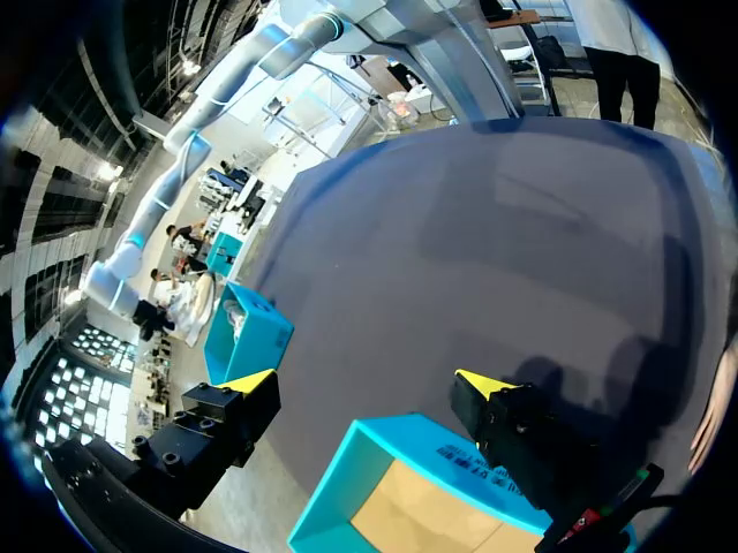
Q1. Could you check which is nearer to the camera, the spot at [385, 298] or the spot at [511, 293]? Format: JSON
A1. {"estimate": "spot at [511, 293]"}

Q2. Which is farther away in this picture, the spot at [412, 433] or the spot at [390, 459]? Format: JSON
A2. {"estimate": "spot at [390, 459]"}

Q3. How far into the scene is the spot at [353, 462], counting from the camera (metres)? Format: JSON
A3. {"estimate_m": 0.244}

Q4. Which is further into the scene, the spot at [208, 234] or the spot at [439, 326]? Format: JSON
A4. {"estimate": "spot at [208, 234]"}

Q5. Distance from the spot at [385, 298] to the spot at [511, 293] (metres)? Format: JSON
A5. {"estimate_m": 0.232}

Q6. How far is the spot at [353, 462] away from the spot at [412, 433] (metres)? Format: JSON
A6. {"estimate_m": 0.084}

